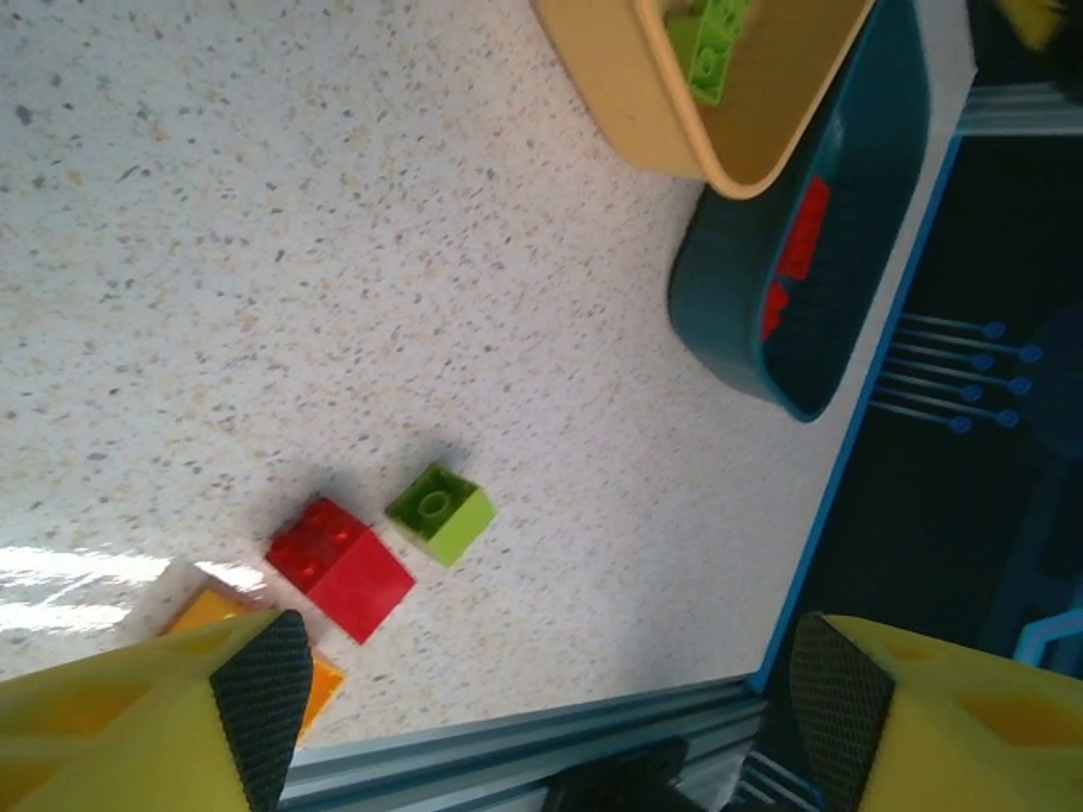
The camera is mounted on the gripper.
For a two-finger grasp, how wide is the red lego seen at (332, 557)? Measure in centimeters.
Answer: 3.0 cm
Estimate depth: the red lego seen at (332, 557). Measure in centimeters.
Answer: 22.9 cm
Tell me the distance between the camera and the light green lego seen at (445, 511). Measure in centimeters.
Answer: 26.9 cm
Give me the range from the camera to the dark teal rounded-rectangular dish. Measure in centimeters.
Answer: 48.2 cm
